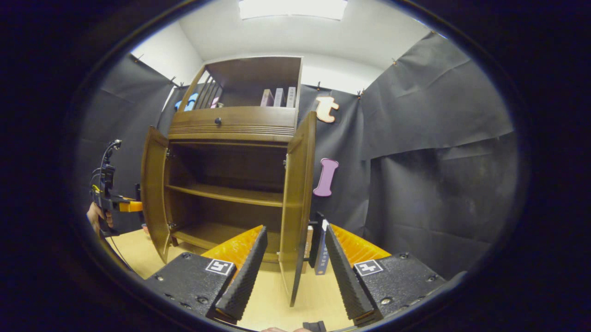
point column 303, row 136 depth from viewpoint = 246 mm.
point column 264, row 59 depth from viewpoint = 590 mm.
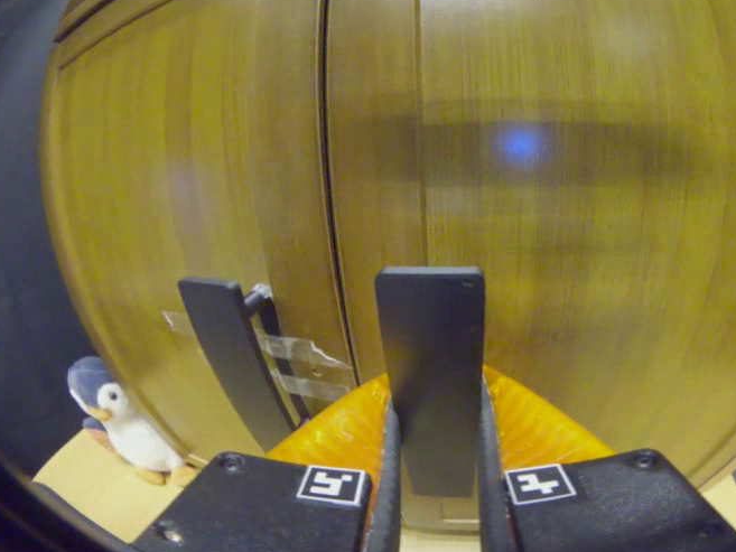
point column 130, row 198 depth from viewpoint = 165 mm.
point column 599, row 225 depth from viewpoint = 108 mm.
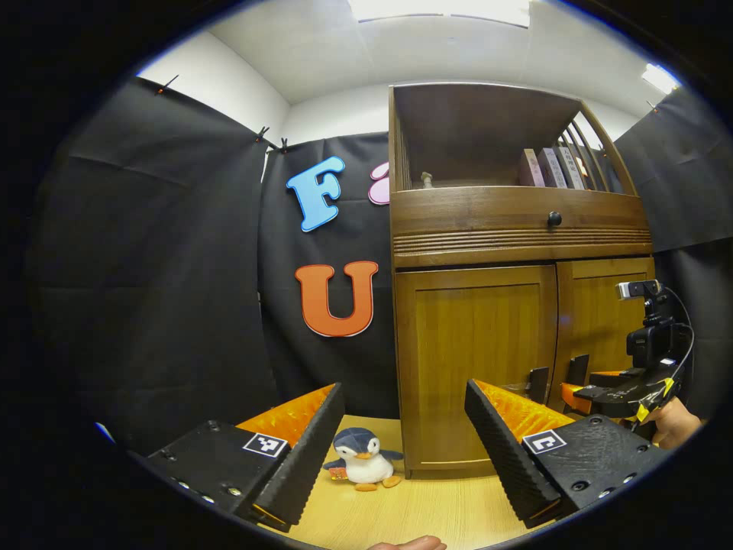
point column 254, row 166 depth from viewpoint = 838 mm.
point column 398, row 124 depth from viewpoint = 498 mm.
